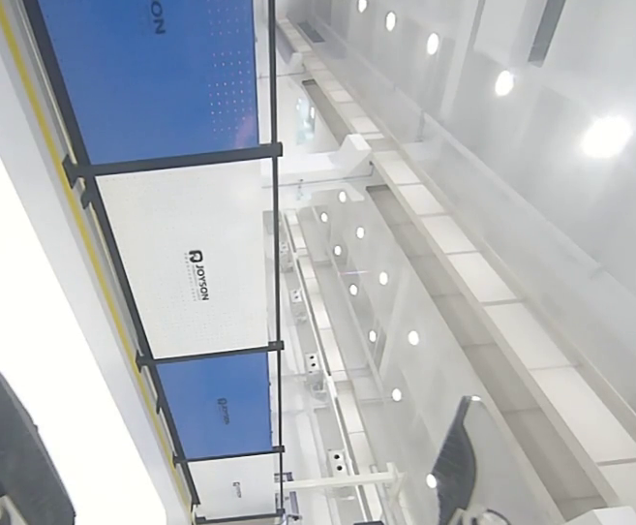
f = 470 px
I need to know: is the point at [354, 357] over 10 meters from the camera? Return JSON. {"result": false}
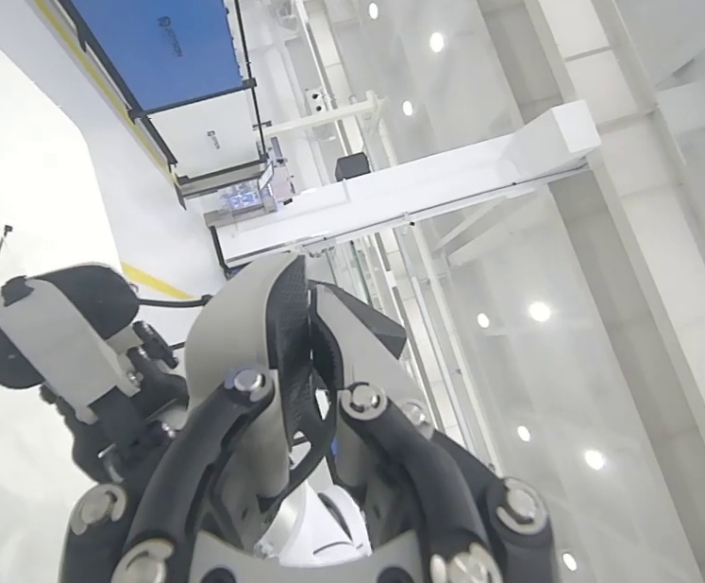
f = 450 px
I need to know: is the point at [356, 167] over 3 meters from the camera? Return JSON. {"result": true}
